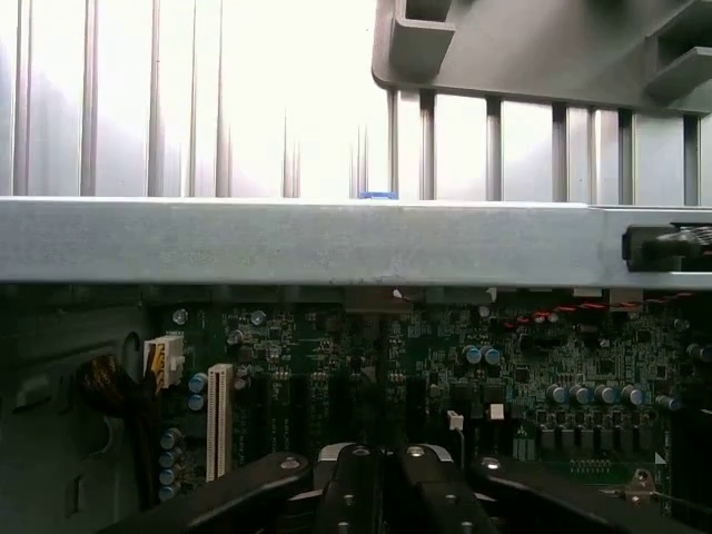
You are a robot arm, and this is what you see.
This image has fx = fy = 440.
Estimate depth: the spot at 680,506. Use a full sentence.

From where the picture was taken, the spot at 680,506 is about 231 mm away.

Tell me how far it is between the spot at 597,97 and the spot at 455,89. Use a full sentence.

The 3D distance between the spot at 597,97 and the spot at 455,89 comes to 84 mm.

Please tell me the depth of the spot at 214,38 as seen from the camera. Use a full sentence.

The spot at 214,38 lies at roughly 255 mm from the camera.

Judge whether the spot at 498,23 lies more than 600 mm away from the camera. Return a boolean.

False

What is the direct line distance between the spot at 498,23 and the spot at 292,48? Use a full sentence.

The real-world distance between the spot at 498,23 and the spot at 292,48 is approximately 123 mm.

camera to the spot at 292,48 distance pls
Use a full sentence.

The camera sees the spot at 292,48 at a depth of 257 mm.

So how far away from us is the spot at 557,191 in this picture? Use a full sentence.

The camera is separated from the spot at 557,191 by 257 mm.

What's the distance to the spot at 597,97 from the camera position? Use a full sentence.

The distance between the lens and the spot at 597,97 is 255 mm.

